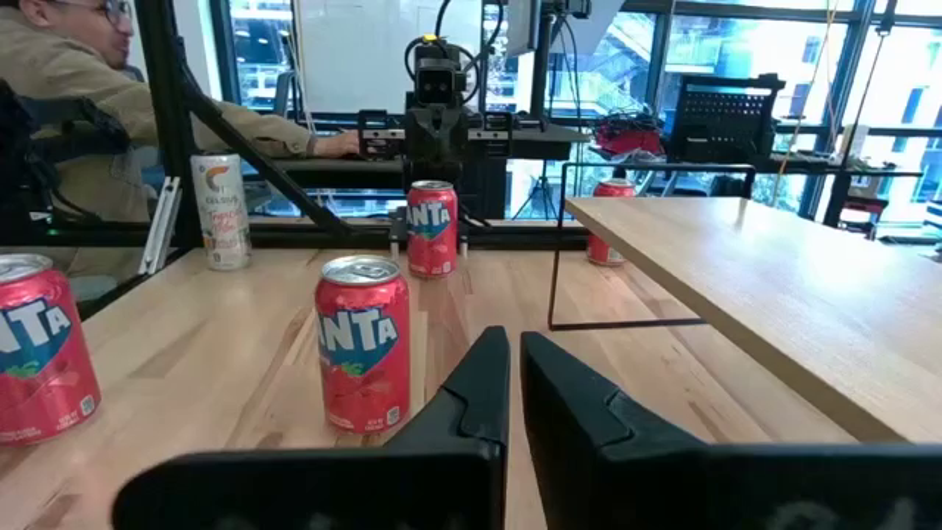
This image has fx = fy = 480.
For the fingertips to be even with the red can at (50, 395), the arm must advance 6.9 in.
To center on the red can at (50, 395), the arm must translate left.
